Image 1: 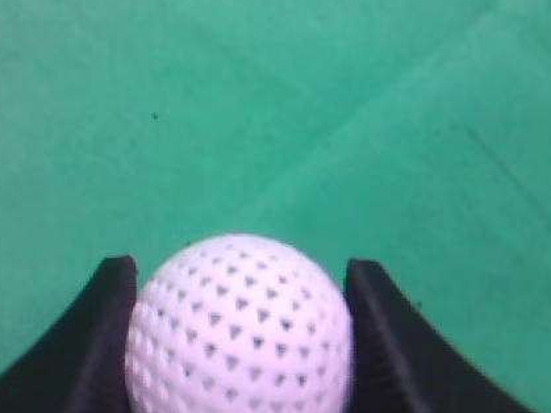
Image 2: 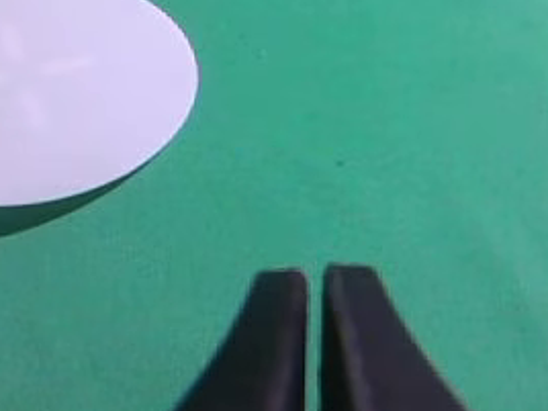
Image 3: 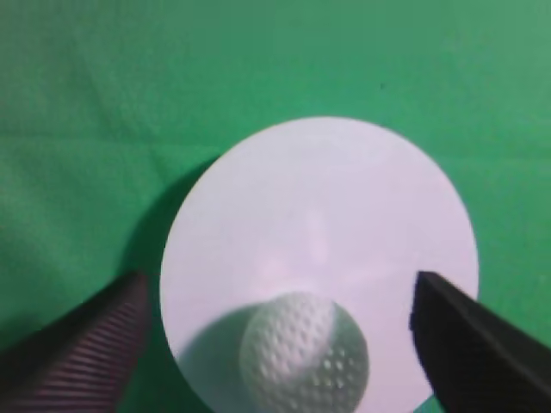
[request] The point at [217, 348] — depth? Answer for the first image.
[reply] 3.9 inches.
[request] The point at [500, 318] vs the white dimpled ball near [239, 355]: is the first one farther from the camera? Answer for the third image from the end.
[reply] Yes.
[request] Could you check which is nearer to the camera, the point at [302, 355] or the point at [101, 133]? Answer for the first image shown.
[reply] The point at [302, 355].
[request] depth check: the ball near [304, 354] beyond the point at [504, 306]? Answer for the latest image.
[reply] No.
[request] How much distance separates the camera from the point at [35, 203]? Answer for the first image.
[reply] 5.3 inches.
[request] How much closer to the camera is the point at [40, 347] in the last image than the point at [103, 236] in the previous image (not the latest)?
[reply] 8.8 inches.
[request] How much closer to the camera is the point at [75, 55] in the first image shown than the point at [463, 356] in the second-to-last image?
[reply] 5.2 inches.
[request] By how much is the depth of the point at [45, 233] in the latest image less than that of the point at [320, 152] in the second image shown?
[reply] 5.6 inches.
